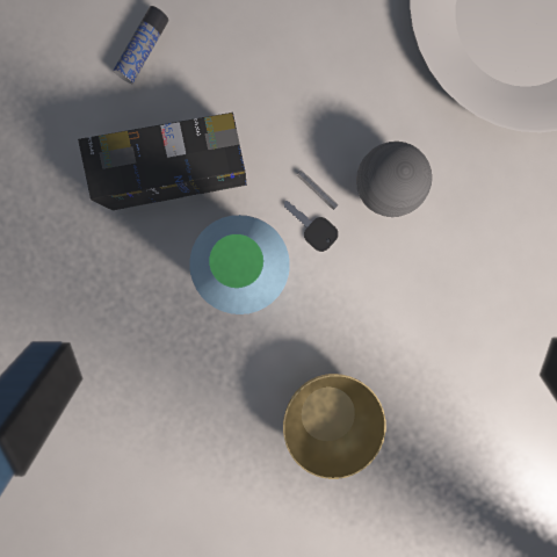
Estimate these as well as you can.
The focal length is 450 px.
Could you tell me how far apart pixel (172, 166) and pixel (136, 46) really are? about 4.8 inches
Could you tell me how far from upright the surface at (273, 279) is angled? about 33°
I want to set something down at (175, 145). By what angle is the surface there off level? about 0°
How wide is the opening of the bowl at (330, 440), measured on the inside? about 3.3 inches
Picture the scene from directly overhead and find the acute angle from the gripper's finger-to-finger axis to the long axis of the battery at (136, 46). about 61°
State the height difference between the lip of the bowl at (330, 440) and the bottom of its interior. about 1.4 inches
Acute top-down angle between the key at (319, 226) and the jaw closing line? about 42°
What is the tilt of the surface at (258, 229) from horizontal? about 57°
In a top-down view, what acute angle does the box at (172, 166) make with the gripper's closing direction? about 11°
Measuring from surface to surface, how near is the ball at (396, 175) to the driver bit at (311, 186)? about 0.9 inches
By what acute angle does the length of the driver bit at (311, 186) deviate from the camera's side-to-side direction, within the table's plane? about 43°
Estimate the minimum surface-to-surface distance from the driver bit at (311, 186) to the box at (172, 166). about 1.8 inches
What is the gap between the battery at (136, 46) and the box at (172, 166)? about 2.2 inches
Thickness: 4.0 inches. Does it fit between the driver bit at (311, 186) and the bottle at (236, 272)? no
